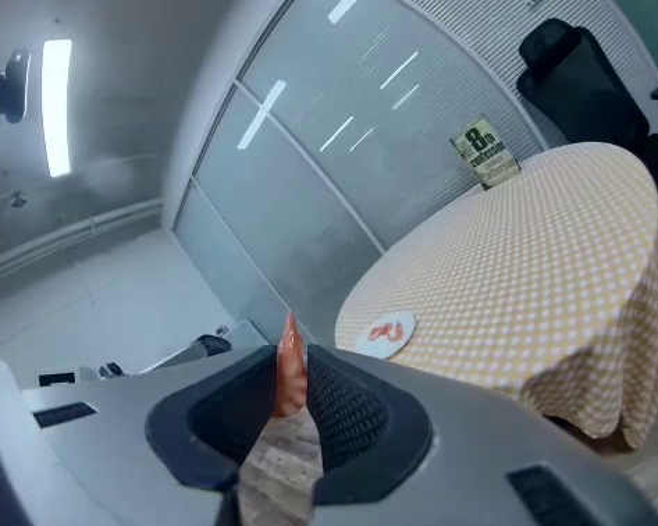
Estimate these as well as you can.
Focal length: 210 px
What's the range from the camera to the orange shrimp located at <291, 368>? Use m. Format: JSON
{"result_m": 0.11}
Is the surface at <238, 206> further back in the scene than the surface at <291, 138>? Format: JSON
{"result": true}
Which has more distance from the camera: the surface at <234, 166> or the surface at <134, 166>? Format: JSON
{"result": "surface at <134, 166>"}
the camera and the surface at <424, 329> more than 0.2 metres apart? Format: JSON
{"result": true}
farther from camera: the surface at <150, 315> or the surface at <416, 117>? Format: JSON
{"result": "surface at <150, 315>"}
